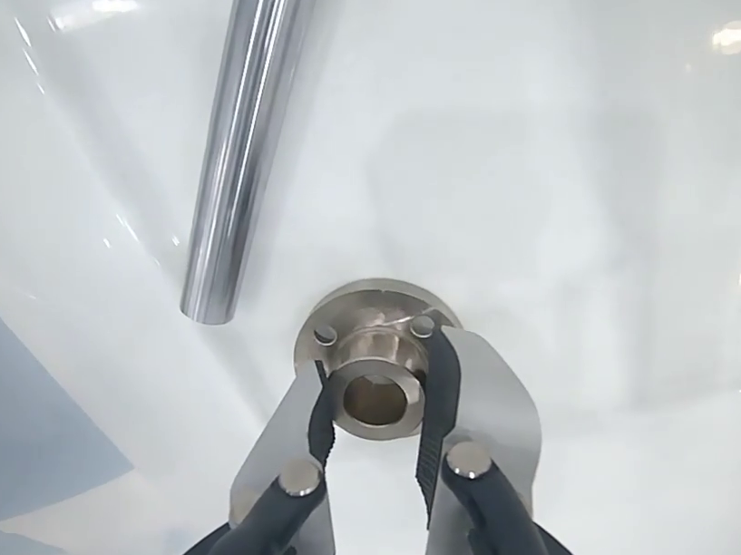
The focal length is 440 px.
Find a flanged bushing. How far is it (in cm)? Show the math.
Location: (372, 401)
Edges: (341, 425), (398, 281)
Size in pixels = sqrt((398 - 341)^2 + (425 - 281)^2) = 155 px
Actual size: about 5.0 cm
Distance = focal length * actual size / size in pixels = 440 * 5.0 / 155 = 14.2 cm
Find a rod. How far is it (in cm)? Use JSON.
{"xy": [236, 138], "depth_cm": 11.2}
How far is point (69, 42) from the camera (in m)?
0.11
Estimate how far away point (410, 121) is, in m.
0.12
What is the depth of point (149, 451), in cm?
18.3
